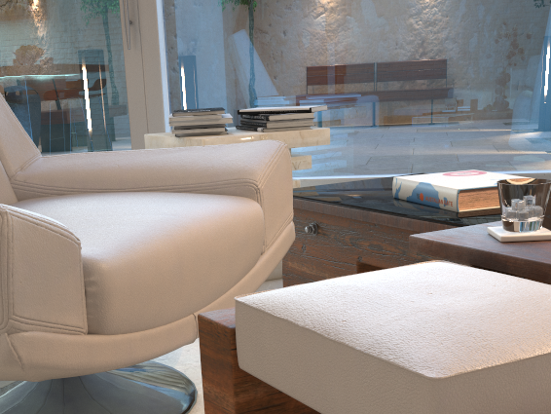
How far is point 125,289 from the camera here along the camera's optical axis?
1.42 meters

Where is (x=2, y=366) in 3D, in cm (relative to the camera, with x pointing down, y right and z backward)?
(23, -40, -121)

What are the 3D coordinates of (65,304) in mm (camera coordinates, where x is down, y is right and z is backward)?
(150, -329, -1312)

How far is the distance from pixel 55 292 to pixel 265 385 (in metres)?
0.37

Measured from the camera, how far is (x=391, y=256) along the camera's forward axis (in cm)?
221

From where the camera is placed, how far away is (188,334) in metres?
1.63

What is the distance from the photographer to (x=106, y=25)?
410 cm

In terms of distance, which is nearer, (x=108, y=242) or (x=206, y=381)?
(x=206, y=381)

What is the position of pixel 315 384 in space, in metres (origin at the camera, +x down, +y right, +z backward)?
(0.20, 0.05, -0.95)

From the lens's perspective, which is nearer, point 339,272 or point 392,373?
point 392,373

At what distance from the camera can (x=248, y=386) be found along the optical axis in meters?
1.15

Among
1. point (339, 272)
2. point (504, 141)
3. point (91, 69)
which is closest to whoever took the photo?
point (339, 272)

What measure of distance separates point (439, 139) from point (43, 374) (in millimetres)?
2904

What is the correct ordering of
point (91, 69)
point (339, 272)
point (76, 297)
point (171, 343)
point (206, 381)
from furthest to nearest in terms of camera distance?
point (91, 69)
point (339, 272)
point (171, 343)
point (76, 297)
point (206, 381)

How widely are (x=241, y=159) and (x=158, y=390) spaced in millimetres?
556

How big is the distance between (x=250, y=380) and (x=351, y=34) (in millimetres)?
2966

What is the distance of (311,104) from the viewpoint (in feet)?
13.1

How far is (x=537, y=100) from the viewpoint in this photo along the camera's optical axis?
3.84m

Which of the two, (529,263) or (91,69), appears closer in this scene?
(529,263)

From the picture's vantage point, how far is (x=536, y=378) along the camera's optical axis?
84cm

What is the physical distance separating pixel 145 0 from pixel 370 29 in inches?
39.7

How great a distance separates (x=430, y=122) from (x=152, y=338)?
2.64 meters

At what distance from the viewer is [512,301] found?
0.96 m
